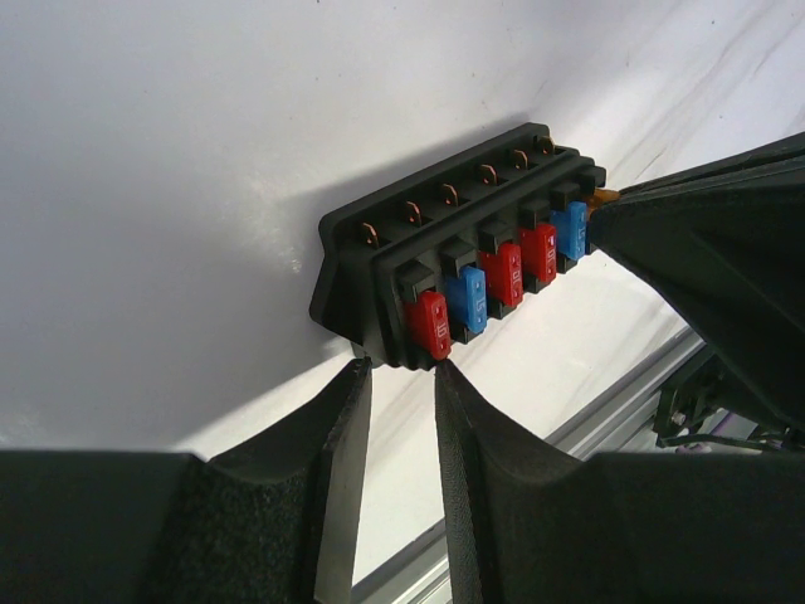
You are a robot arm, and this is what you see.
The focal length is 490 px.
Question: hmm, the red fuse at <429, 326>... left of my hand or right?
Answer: Looks like right.

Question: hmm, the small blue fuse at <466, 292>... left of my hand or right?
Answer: Hmm, right.

